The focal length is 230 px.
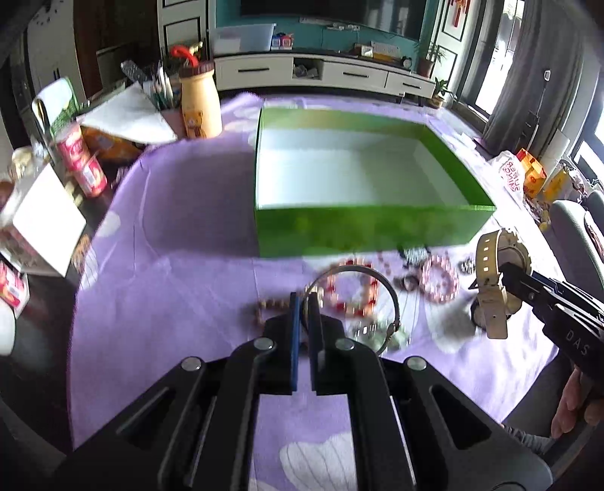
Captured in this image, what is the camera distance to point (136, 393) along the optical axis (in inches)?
5.19

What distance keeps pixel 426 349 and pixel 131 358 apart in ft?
0.916

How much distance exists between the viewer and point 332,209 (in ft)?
0.583

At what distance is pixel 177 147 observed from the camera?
343mm

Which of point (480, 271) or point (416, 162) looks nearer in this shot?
point (480, 271)

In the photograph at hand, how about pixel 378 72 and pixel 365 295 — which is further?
pixel 378 72

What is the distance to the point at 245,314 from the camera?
194 millimetres

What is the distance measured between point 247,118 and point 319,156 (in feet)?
0.657

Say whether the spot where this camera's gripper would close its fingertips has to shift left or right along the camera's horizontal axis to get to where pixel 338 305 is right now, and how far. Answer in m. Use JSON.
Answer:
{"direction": "right", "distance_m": 0.034}

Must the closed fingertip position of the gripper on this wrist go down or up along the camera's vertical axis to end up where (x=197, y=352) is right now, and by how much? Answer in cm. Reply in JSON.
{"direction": "down", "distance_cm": 6.2}

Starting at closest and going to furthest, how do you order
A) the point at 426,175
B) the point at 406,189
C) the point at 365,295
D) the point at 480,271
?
the point at 480,271 → the point at 365,295 → the point at 406,189 → the point at 426,175

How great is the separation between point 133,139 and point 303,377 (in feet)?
1.184

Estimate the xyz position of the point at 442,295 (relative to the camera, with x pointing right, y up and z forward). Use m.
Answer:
(0.155, -0.062, 0.216)

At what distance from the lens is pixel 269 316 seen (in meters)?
0.195

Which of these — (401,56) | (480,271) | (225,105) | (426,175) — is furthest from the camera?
(401,56)

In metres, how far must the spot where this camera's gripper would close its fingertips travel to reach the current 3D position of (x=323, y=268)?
0.099

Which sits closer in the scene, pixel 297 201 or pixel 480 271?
pixel 480 271

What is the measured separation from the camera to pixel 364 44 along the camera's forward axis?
59.48 inches

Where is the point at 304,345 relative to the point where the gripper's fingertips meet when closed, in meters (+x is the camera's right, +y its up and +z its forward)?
(0.003, -0.054, 0.049)

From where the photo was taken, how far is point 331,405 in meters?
0.151

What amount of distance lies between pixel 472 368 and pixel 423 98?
2.568m

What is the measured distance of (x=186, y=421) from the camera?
0.039 m

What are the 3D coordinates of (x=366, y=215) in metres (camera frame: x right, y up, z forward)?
(0.053, 0.020, 0.187)

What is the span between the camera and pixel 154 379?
0.474 ft

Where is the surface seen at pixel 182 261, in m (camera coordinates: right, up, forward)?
(-0.124, -0.023, 0.217)

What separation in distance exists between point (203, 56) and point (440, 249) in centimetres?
198.4

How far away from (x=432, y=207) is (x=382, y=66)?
6.661 feet
